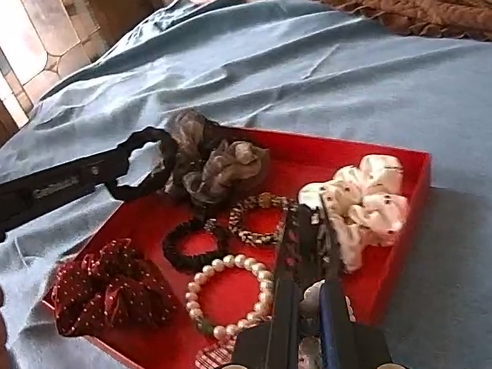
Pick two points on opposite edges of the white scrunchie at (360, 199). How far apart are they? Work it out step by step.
Actual size ≈ 6.2 cm
Edges: (332, 226), (401, 180)
Apparent size = √((401 − 332)² + (226 − 180)²) = 83 px
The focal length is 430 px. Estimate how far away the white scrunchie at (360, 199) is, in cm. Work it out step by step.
Depth = focal length × actual size ÷ apparent size = 430 × 6.2 ÷ 83 = 32.1 cm
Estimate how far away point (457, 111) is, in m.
0.408
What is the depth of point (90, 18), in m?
1.039
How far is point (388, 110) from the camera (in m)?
0.432
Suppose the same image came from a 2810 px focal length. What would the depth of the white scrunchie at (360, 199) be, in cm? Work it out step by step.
Depth = focal length × actual size ÷ apparent size = 2810 × 6.2 ÷ 83 = 209.9 cm
